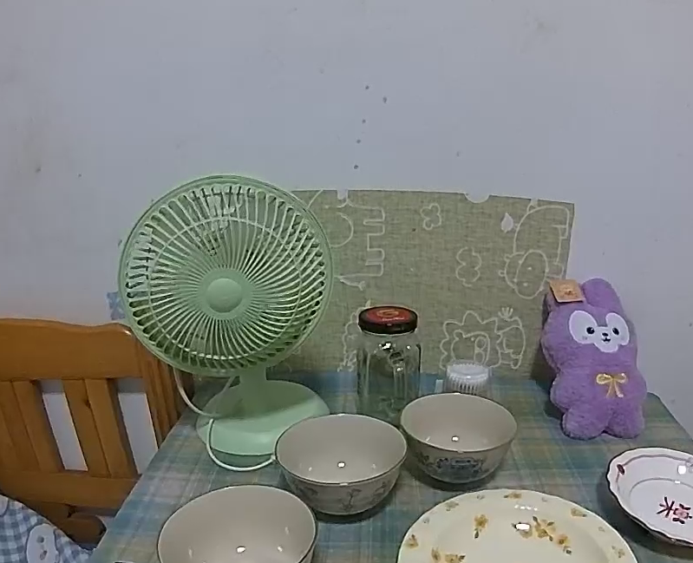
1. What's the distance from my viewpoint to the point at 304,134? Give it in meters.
around 0.703 meters
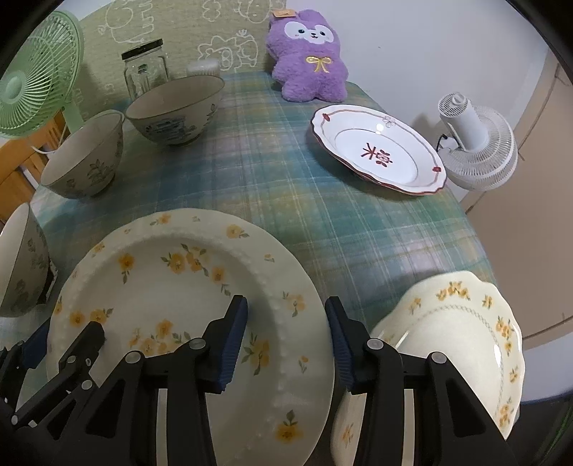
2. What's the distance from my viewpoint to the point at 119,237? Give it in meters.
around 0.134 meters
